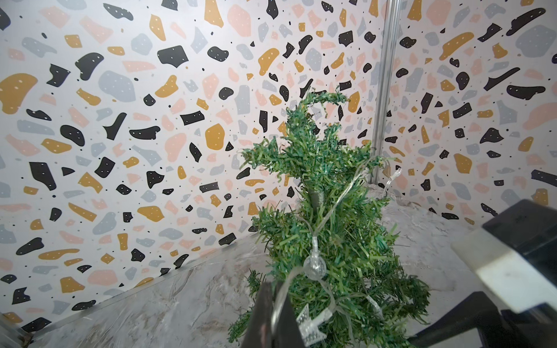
Q: What's the camera's distance to the spot at pixel (159, 218), in centimetres?
A: 53.1 centimetres
Q: Need the closer of the spot at pixel (124, 24) and the spot at pixel (398, 61) to the camera.
A: The spot at pixel (124, 24)
Q: In this picture, how far from the camera is the spot at pixel (98, 61), in centimetres?
A: 37.7 centimetres
Q: What depth does the camera see the spot at pixel (263, 231) at, in centimetres?
A: 19.0 centimetres
Q: Depth to the spot at pixel (164, 261), please. Give it in centimetres.
A: 57.9 centimetres
Q: Can you measure the spot at pixel (164, 261) to the spot at pixel (418, 66), in centimetres?
A: 96.6 centimetres
Q: Report the depth value at the spot at pixel (418, 66). Give it in centimetres.
A: 62.1 centimetres
